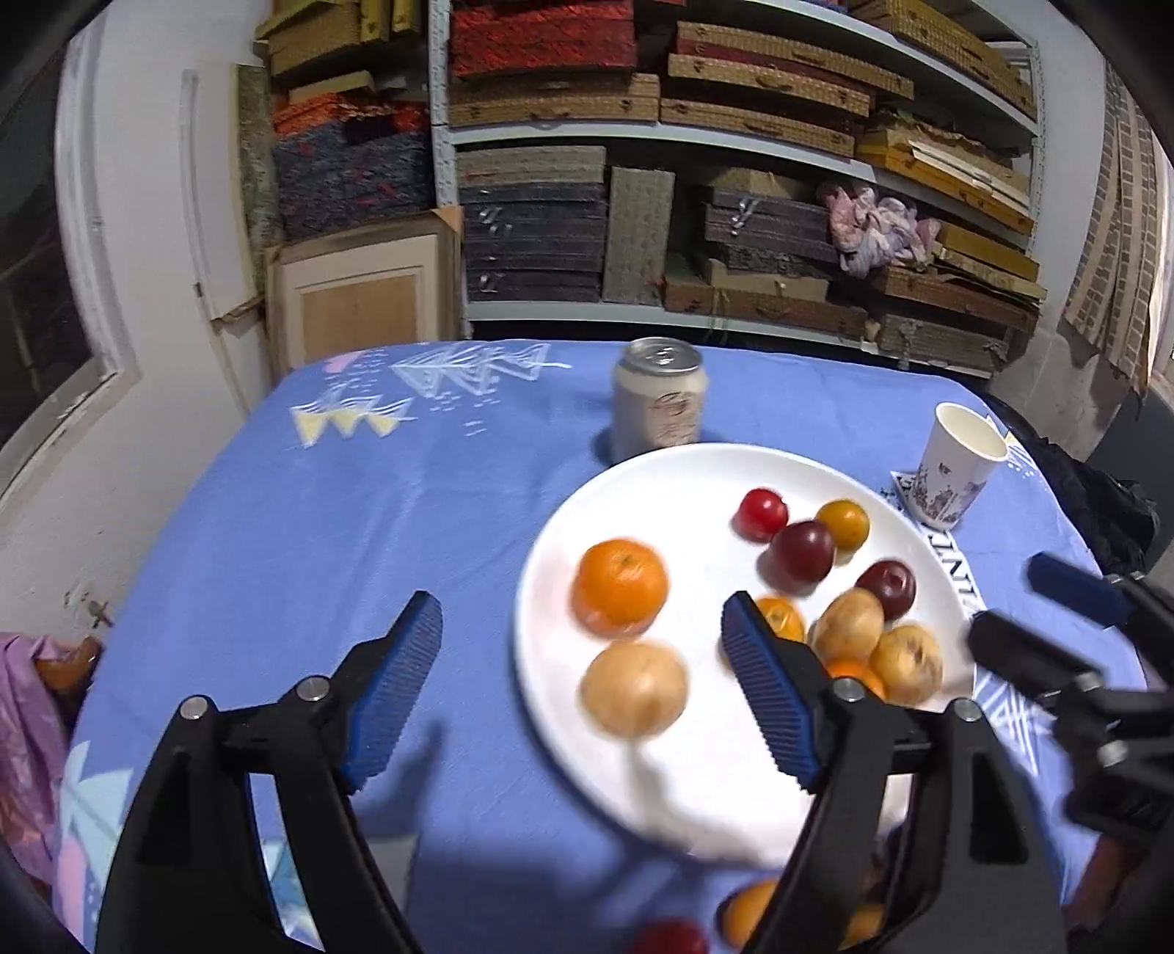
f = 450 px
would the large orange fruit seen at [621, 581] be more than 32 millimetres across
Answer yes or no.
Yes.
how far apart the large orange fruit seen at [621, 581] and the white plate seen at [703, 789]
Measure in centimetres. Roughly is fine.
11
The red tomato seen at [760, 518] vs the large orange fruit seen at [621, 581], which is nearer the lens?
large orange fruit
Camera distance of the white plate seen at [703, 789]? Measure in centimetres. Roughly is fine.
16
